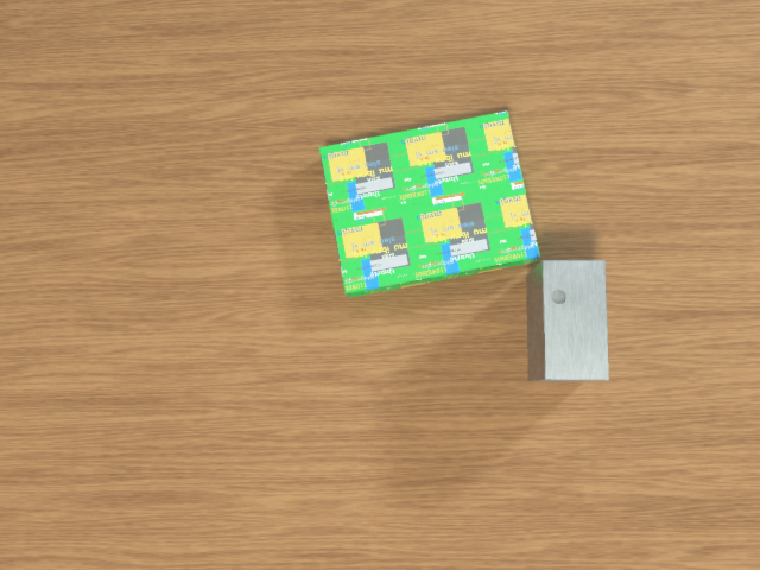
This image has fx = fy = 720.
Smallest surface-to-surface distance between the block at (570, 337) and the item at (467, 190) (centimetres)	0.9
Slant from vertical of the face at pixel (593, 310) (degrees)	90
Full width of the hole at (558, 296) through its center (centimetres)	0.9
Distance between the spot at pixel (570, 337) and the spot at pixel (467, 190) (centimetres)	13.1
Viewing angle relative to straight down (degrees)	9
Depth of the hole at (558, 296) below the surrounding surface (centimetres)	0.4
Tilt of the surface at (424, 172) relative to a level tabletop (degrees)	0
